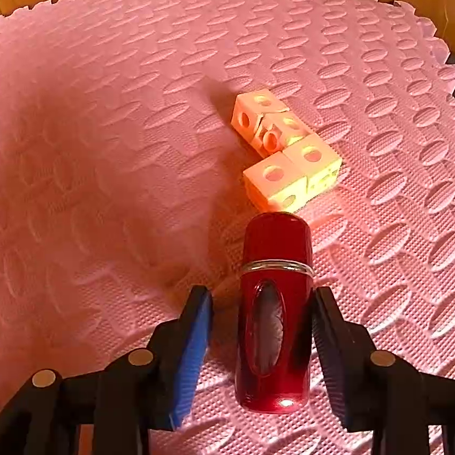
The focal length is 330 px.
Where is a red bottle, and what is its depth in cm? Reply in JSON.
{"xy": [274, 325], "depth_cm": 10.2}
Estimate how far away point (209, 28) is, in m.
0.235
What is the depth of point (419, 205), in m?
0.153
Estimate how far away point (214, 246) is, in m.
0.140
